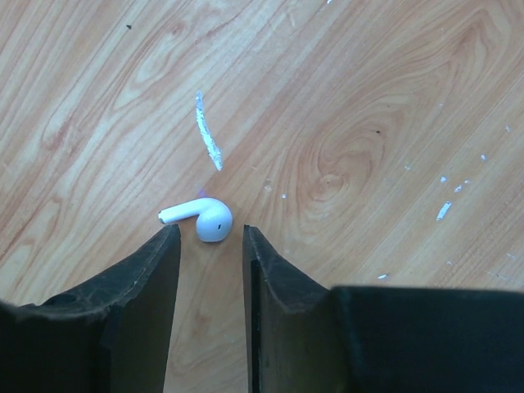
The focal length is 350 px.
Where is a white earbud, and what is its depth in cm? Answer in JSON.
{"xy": [213, 223], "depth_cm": 15.0}
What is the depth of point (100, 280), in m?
0.09
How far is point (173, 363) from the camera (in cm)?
16.6
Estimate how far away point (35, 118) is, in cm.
15.7
